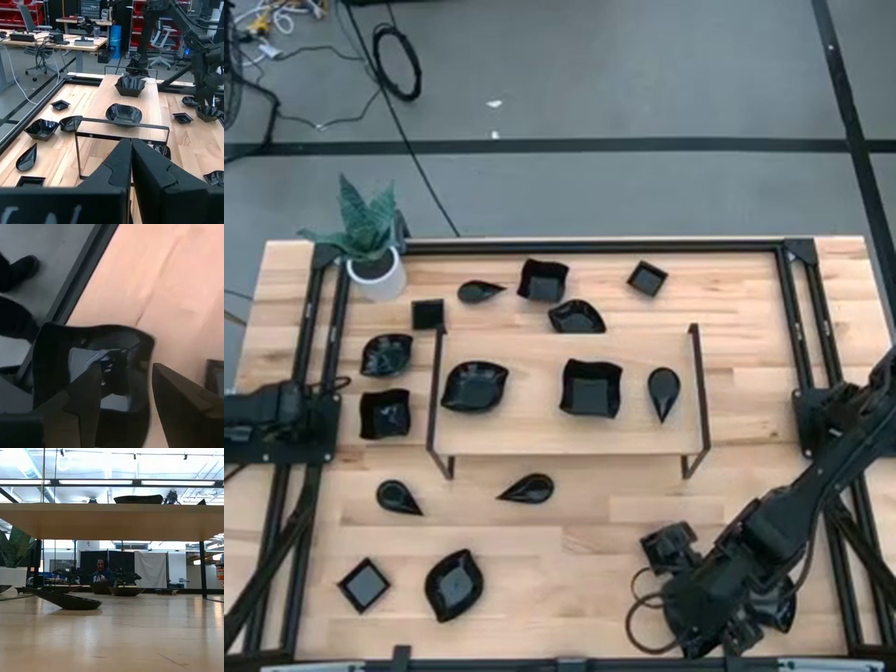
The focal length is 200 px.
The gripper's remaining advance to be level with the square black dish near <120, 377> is 3.3 cm.
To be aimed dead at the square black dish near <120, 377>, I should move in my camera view down.
